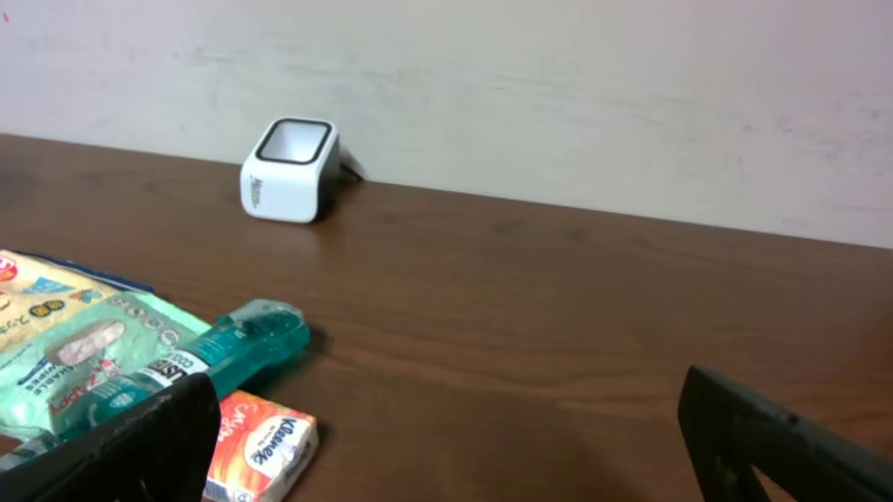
Is the orange packet @ (268,439) on the gripper's right or left side? Left
What's the left-right separation from the fingertips to the bottle @ (258,335) (cm)? 11.9 cm to the left
find the forward offset of the bottle @ (258,335) from the fingertips along the gripper's axis
Report lengths in cm. 16.9 cm
